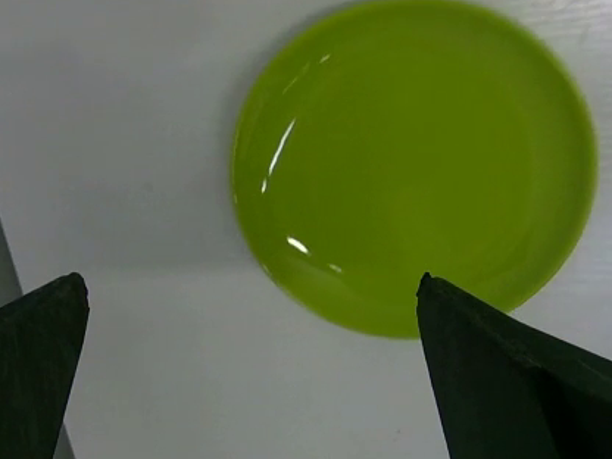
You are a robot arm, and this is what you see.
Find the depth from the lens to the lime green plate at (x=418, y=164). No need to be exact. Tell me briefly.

Close to 253 millimeters.

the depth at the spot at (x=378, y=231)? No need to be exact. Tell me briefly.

267 millimeters, roughly.

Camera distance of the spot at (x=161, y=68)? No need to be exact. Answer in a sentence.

I'd estimate 257 millimeters.

